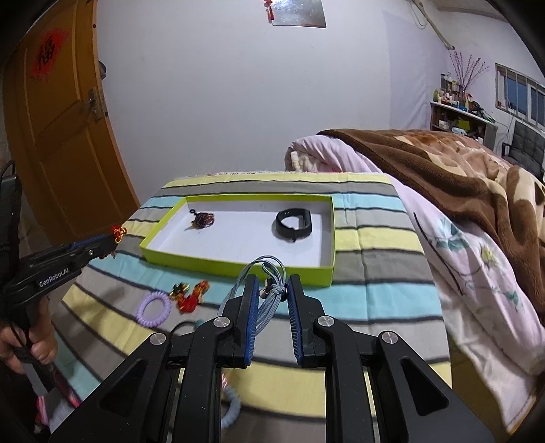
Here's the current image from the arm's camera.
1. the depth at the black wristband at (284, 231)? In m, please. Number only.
0.297
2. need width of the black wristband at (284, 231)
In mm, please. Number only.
51
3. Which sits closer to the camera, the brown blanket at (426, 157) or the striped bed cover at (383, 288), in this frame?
striped bed cover
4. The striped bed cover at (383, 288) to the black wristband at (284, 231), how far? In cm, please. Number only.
15.4
